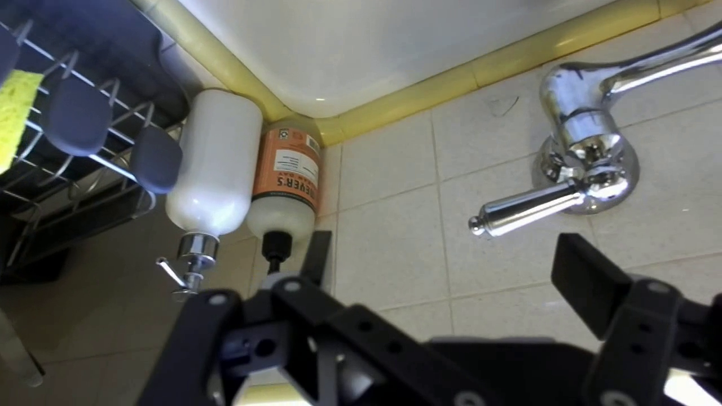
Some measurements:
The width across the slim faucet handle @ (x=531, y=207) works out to 1.7 centimeters.
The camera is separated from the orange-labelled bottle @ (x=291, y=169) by 40.6 centimeters.
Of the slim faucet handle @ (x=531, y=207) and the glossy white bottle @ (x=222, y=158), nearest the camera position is the slim faucet handle.
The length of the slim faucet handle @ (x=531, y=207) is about 6.3 centimeters.
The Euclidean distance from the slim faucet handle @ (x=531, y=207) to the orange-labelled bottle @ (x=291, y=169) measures 24.6 centimeters.
